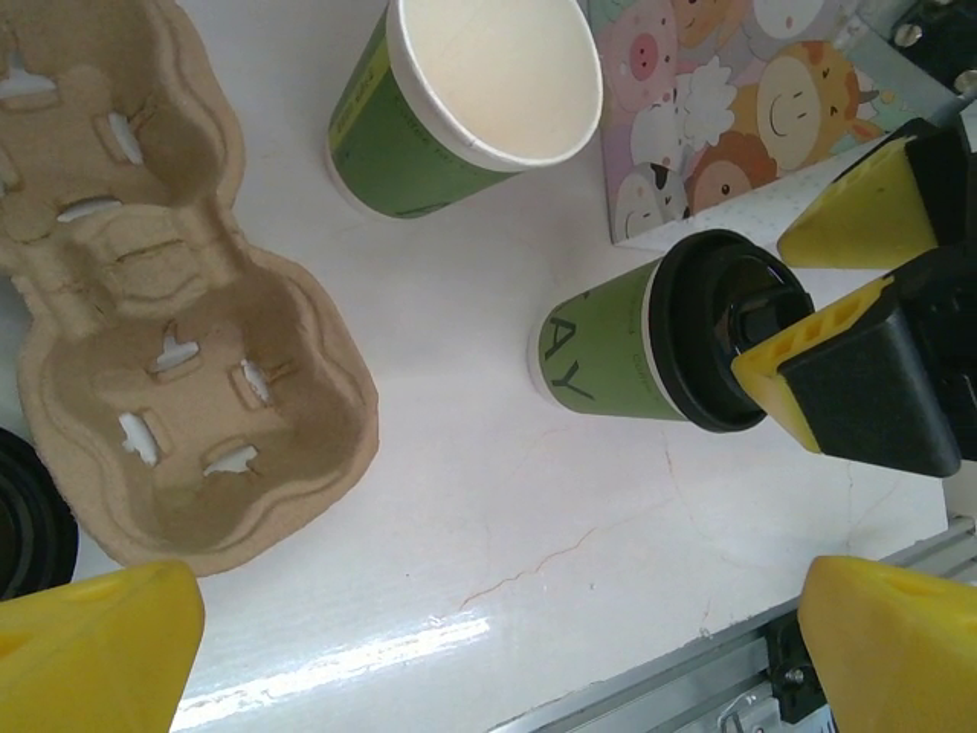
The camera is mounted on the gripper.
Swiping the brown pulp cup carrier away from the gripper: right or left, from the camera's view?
left
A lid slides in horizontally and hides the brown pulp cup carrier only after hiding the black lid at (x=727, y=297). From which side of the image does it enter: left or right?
right
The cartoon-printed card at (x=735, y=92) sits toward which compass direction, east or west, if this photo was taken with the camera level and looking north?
east
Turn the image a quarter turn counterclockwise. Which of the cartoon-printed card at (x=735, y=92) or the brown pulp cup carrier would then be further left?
the cartoon-printed card
